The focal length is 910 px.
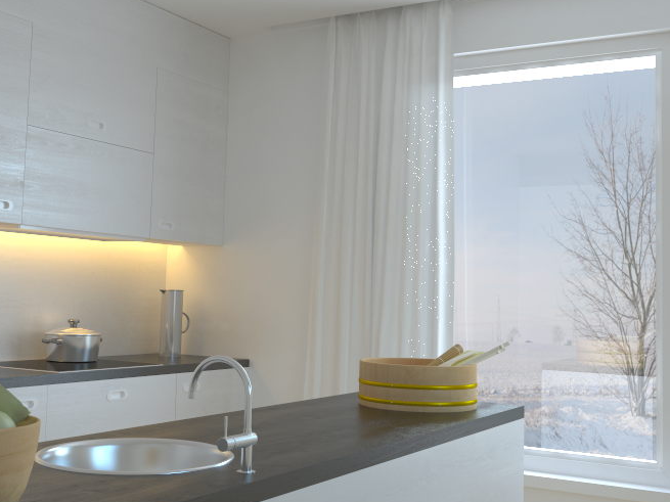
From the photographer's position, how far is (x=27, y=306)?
13.8 feet

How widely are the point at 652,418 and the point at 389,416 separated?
5.75 ft

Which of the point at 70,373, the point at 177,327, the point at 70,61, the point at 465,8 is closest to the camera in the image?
the point at 70,373

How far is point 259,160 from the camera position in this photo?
15.8 feet

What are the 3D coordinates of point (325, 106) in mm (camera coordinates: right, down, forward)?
(-47, -730, 4563)

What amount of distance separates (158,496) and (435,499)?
106cm

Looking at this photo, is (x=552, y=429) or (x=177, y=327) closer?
(x=552, y=429)

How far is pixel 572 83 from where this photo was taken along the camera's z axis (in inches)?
163

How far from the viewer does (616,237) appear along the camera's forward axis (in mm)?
4000

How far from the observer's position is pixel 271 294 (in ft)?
15.6

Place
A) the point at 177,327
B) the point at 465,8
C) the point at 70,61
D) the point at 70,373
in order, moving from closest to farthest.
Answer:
the point at 70,373
the point at 70,61
the point at 465,8
the point at 177,327

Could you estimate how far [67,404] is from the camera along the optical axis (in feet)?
12.0

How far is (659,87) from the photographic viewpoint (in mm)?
3930

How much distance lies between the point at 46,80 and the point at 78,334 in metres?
1.16

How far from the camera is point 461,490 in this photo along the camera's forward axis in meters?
2.52

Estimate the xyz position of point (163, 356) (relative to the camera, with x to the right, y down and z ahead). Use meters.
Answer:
(-0.91, 0.56, 4.78)

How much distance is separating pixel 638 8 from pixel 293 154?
1812 mm

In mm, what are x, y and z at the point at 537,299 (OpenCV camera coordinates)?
(918, 217, 4152)

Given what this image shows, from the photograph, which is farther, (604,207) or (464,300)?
(464,300)

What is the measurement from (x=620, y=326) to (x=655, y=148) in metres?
0.78

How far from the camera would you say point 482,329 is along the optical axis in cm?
427

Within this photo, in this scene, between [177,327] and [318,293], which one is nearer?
[318,293]

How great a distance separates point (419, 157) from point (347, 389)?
1160mm
